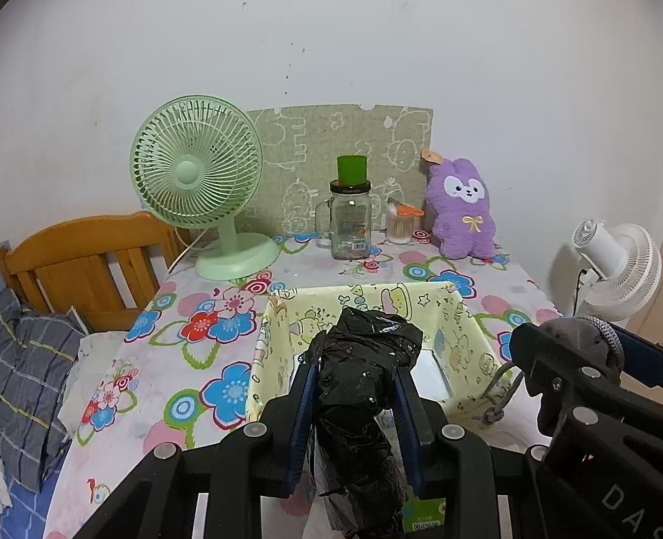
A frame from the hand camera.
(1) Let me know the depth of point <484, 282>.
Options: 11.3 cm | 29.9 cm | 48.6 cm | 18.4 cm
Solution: 48.6 cm
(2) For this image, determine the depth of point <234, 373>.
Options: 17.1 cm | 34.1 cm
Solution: 34.1 cm
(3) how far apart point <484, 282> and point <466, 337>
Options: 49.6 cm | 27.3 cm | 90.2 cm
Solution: 27.3 cm
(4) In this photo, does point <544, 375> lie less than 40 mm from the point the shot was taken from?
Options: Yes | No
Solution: No
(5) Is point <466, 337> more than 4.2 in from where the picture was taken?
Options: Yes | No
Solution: Yes
